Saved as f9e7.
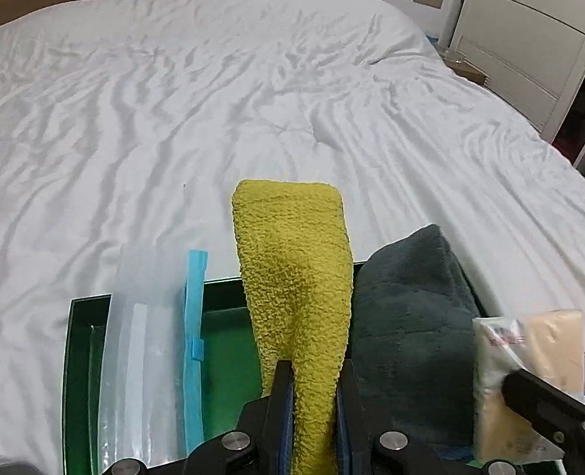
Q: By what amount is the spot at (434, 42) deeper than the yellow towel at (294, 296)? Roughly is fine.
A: 1.45 m
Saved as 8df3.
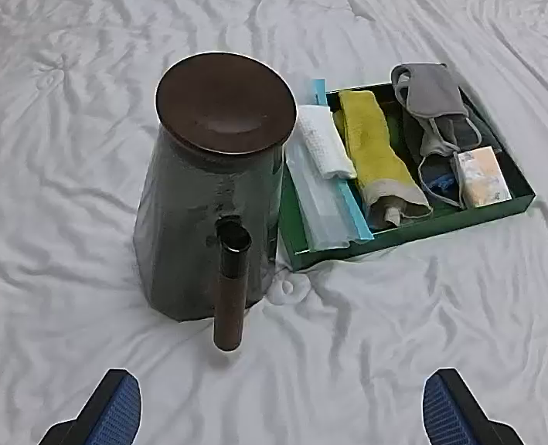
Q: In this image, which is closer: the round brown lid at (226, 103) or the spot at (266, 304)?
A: the round brown lid at (226, 103)
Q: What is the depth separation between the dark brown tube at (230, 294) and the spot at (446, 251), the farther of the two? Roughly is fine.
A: 0.14 m
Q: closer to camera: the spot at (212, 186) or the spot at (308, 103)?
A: the spot at (212, 186)
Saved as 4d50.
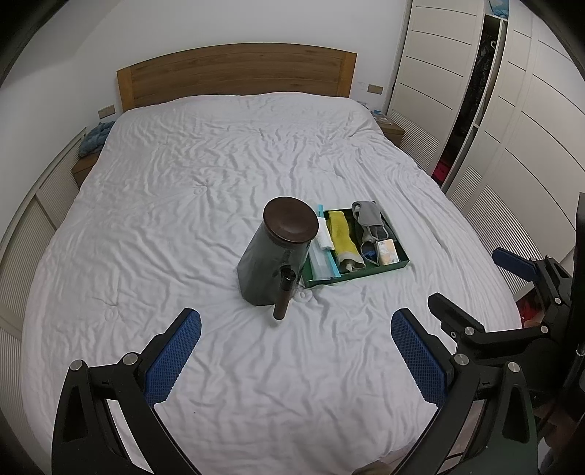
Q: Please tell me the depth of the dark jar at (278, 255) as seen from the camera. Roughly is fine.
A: 0.36 m
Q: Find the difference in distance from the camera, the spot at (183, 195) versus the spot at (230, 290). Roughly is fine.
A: 0.19 m
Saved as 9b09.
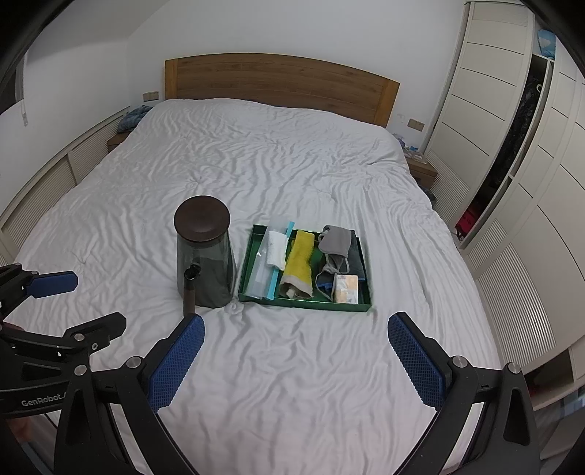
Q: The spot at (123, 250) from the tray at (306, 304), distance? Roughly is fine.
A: 0.50 m
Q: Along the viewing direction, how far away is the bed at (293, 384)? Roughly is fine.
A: 0.36 m
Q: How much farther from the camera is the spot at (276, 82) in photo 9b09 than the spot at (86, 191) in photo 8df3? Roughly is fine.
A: 0.86 m
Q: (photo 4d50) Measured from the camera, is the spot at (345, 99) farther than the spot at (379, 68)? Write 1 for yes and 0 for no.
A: 0
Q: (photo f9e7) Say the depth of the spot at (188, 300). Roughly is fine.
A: 0.21 m
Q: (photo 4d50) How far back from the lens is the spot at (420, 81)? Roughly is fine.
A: 1.29 m
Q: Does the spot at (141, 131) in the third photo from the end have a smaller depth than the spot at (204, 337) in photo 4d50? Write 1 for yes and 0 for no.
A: 0
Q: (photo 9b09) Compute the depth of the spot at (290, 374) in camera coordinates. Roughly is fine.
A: 0.37 m
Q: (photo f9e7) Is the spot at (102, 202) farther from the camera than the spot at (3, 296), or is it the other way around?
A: the spot at (102, 202)
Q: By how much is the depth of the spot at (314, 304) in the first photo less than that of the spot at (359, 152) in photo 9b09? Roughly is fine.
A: 0.98 m
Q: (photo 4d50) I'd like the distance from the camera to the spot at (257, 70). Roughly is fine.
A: 1.28 m
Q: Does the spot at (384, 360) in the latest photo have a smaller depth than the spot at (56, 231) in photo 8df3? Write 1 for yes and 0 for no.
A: 1
